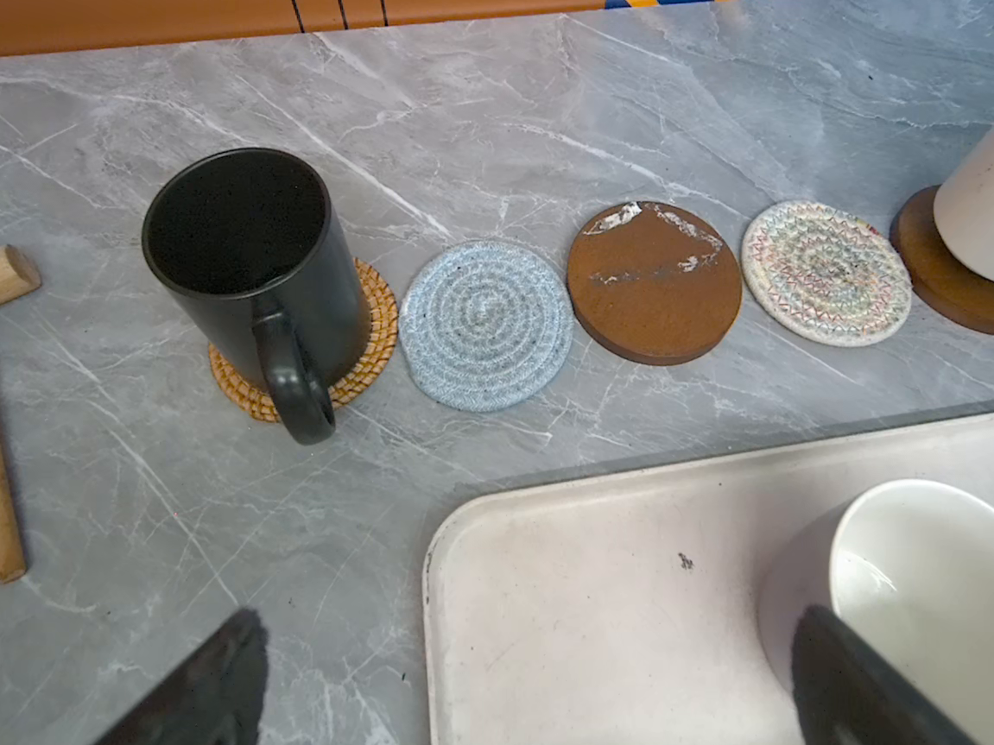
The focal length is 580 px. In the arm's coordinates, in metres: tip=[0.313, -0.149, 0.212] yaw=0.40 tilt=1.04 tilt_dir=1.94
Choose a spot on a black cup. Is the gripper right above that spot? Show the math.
Black cup: pixel (244, 240)
Spot straight below the gripper: (503, 691)
Error right in the picture ~ -0.145 m
Error up in the picture ~ 0.194 m
Picture right, in the arm's axes = (cos(yaw), sin(yaw)) = (cos(0.40), sin(0.40)) = (0.921, 0.389)
Picture up, in the arm's axes = (-sin(yaw), cos(yaw)) = (-0.389, 0.921)
Move = error right * picture right + error up * picture up = -0.145 * (0.921, 0.389) + 0.194 * (-0.389, 0.921) = (-0.209, 0.122) m
New position = tip + move = (0.313, -0.149) + (-0.209, 0.122) = (0.104, -0.027) m
Length of the move = sqrt((-0.209)**2 + 0.122**2) = 0.242 m
Lined up (within 0.02 m)? 0.242 >= 0.02, so no
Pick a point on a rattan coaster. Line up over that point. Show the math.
Rattan coaster: pixel (383, 301)
Spot straight below the gripper: (503, 691)
Error right in the picture ~ -0.078 m
Error up in the picture ~ 0.190 m
Picture right, in the arm's axes = (cos(yaw), sin(yaw)) = (cos(0.40), sin(0.40)) = (0.921, 0.389)
Picture up, in the arm's axes = (-sin(yaw), cos(yaw)) = (-0.389, 0.921)
Move = error right * picture right + error up * picture up = -0.078 * (0.921, 0.389) + 0.190 * (-0.389, 0.921) = (-0.146, 0.145) m
New position = tip + move = (0.313, -0.149) + (-0.146, 0.145) = (0.167, -0.004) m
Length of the move = sqrt((-0.146)**2 + 0.145**2) = 0.206 m
Already lined up (within 0.02 m)? 0.206 >= 0.02, so no
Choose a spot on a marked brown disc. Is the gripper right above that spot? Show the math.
Marked brown disc: pixel (653, 275)
Spot straight below the gripper: (503, 691)
Error right in the picture ~ 0.088 m
Error up in the picture ~ 0.206 m
Picture right, in the arm's axes = (cos(yaw), sin(yaw)) = (cos(0.40), sin(0.40)) = (0.921, 0.389)
Picture up, in the arm's axes = (-sin(yaw), cos(yaw)) = (-0.389, 0.921)
Move = error right * picture right + error up * picture up = 0.088 * (0.921, 0.389) + 0.206 * (-0.389, 0.921) = (0.001, 0.224) m
New position = tip + move = (0.313, -0.149) + (0.001, 0.224) = (0.314, 0.075) m
Length of the move = sqrt(0.001**2 + 0.224**2) = 0.224 m
Lined up (within 0.02 m)? 0.224 >= 0.02, so no
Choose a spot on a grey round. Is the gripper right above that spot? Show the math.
Grey round: pixel (486, 323)
Spot straight below the gripper: (503, 691)
Error right in the picture ~ -0.015 m
Error up in the picture ~ 0.176 m
Picture right, in the arm's axes = (cos(yaw), sin(yaw)) = (cos(0.40), sin(0.40)) = (0.921, 0.389)
Picture up, in the arm's axes = (-sin(yaw), cos(yaw)) = (-0.389, 0.921)
Move = error right * picture right + error up * picture up = -0.015 * (0.921, 0.389) + 0.176 * (-0.389, 0.921) = (-0.082, 0.156) m
New position = tip + move = (0.313, -0.149) + (-0.082, 0.156) = (0.231, 0.007) m
Length of the move = sqrt((-0.082)**2 + 0.156**2) = 0.176 m
Lined up (within 0.02 m)? 0.176 >= 0.02, so no
